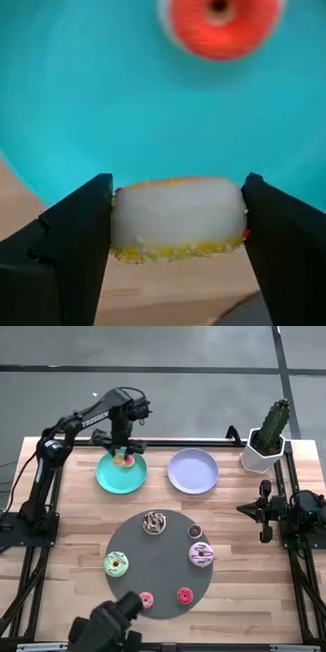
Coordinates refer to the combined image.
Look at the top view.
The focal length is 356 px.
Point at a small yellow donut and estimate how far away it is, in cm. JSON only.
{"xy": [177, 219], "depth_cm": 8.7}
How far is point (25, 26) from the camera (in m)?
0.151
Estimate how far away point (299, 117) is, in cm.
17.8
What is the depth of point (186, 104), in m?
0.179
